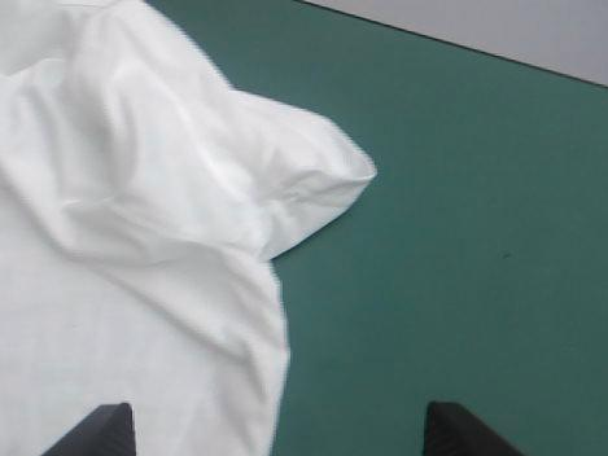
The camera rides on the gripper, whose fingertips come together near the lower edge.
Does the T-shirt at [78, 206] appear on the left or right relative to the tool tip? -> left
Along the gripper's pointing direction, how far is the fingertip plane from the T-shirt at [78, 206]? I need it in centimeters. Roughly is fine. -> 26
